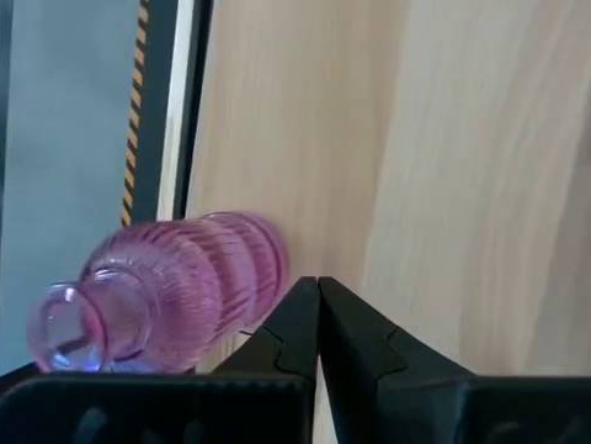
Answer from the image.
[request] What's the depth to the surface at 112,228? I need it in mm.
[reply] 1310mm
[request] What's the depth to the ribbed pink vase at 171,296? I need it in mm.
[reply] 136mm
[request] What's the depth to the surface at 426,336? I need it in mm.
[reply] 210mm
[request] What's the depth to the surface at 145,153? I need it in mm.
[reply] 1260mm
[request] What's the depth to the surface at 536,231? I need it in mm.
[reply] 193mm
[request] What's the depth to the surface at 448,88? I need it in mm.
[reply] 199mm
